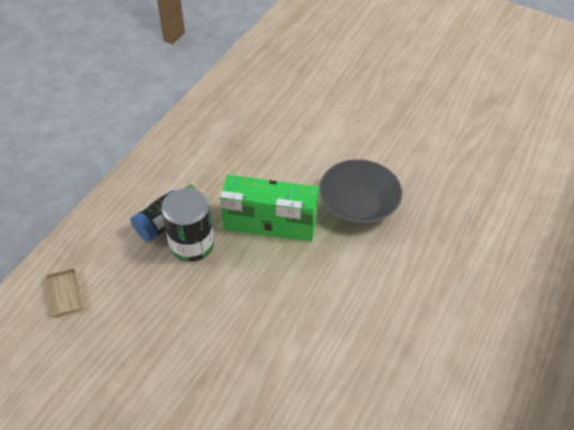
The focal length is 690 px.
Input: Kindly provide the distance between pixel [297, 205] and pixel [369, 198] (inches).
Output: 7.0 in
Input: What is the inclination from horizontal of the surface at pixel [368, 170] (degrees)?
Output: 46°
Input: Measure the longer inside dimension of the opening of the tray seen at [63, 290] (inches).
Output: 3.0 in
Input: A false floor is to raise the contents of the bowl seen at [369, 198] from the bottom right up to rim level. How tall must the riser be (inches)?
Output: 1.3 in
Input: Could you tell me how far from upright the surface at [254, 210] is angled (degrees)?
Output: 0°
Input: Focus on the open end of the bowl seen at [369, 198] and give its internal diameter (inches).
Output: 5.5 in
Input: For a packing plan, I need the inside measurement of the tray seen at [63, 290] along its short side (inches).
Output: 1.8 in
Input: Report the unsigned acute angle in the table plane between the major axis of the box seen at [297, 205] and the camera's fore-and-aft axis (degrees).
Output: 81°
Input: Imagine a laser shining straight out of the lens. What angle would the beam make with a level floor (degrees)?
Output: 51°
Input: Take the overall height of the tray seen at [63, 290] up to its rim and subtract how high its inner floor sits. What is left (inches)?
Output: 0.3 in
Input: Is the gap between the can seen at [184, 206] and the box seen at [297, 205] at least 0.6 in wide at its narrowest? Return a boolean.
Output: true
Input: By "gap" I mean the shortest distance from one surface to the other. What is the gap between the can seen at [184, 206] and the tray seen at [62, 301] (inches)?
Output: 6.0 in
